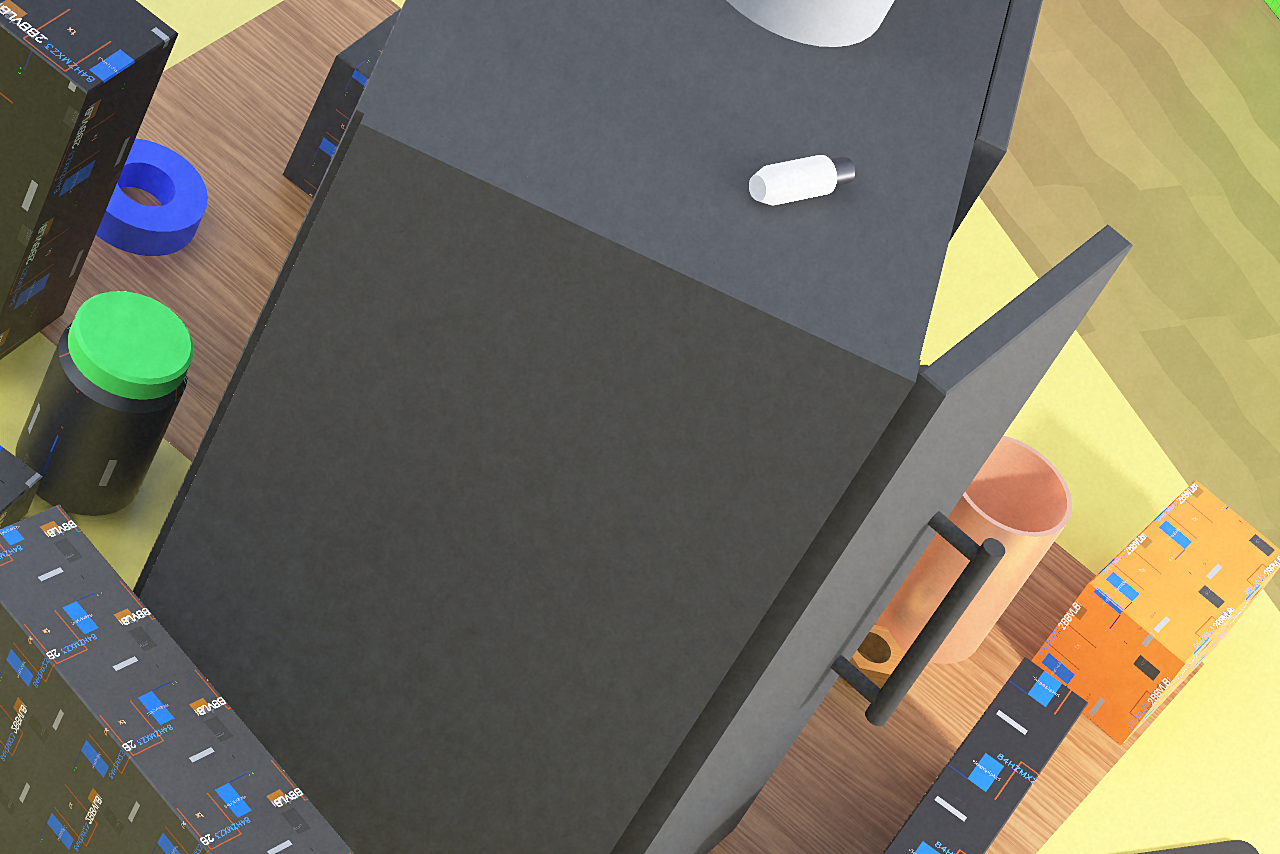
Tell me the distance from the viewpoint to point (222, 456). Measure in m. Format: JSON
Answer:
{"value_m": 1.59}
Is the plug located at (800, 179) at a shallower depth than the jar located at (106, 402)? Format: JSON
Answer:
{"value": true}
which one is more distant the box located at (1158, 610) or point (694, 480)
Format: JSON
Answer:
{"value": "box located at (1158, 610)"}
Depth to point (1073, 662), please. Measure in m. Format: JSON
Answer:
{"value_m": 2.03}
How far is the plug located at (800, 179) away from the box located at (1158, 610)? Measure in m. Format: JSON
Answer:
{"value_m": 0.56}
Please determine whether point (1109, 15) is closer to the camera than point (579, 704). Format: JSON
Answer:
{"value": false}
Find the depth of point (1146, 710). Measure in m. Format: JSON
Answer:
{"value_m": 2.02}
How far away from the viewer does point (694, 488) sit? Measure in m. Format: JSON
Answer:
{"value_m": 1.55}
